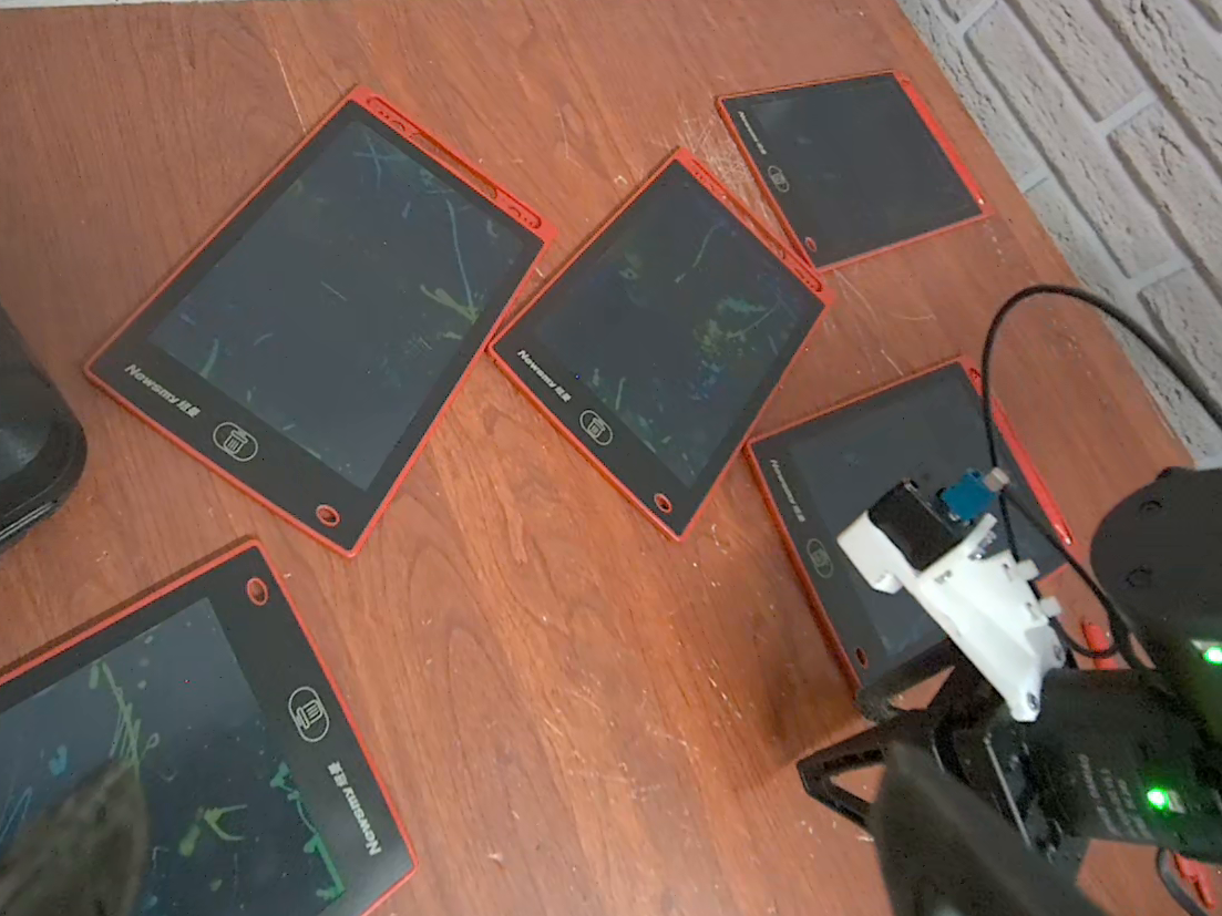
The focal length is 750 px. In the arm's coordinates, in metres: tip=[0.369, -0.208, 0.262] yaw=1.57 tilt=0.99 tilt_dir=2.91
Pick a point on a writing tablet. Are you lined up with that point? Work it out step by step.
Writing tablet: at (647, 349)
Going straight down, the gripper lands at: (322, 768)
Offset right in the picture: about 0.163 m
Offset up in the picture: about 0.204 m
Picture right, in the arm's axes = (cos(yaw), sin(yaw)) = (cos(1.57), sin(1.57)) = (0.001, 1.000)
Picture up, in the arm's axes = (-sin(yaw), cos(yaw)) = (-1.000, 0.001)
Move = offset right * picture right + offset up * picture up = 0.163 * (0.001, 1.000) + 0.204 * (-1.000, 0.001) = (-0.204, 0.163) m
Target = tip + move = (0.369, -0.208) + (-0.204, 0.163) = (0.165, -0.045) m
Distance to move = sqrt((-0.204)^2 + 0.163^2) = 0.261 m
Lined up (within 0.02 m)? 0.261 >= 0.02, so no
